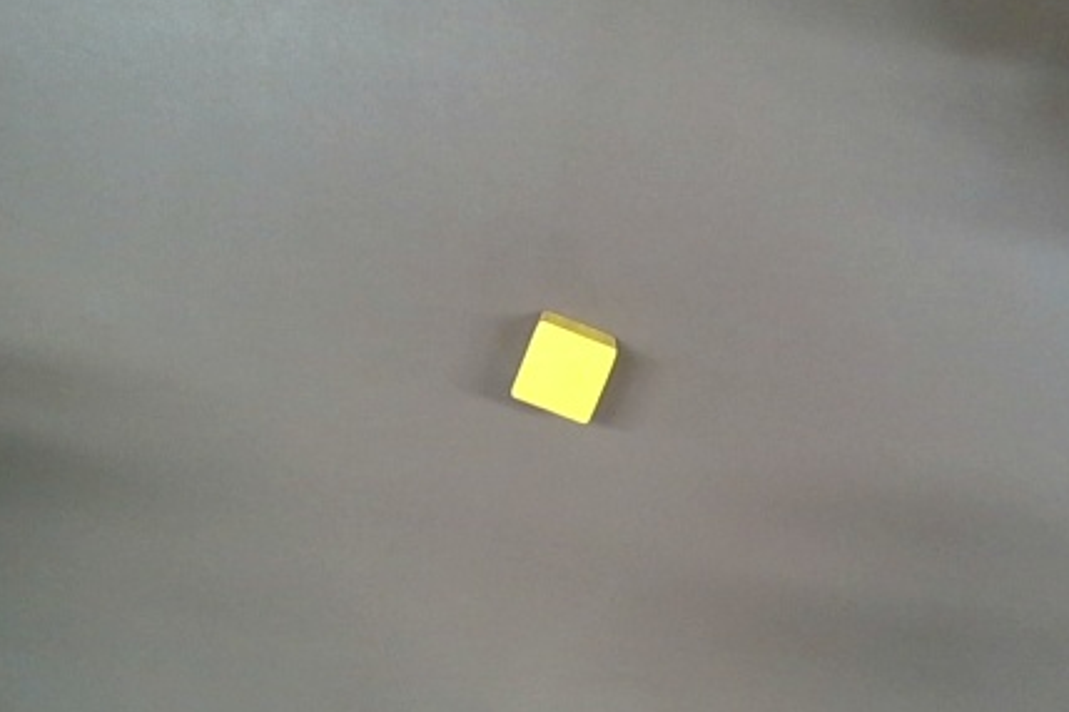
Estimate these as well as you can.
[request] Estimate the yellow block's real width, not how big it looks in the image. No need to be exact.
[reply] Around 5 cm across.
[request] Say the depth of the yellow block. No need to be exact.
[reply] Roughly 57 cm.
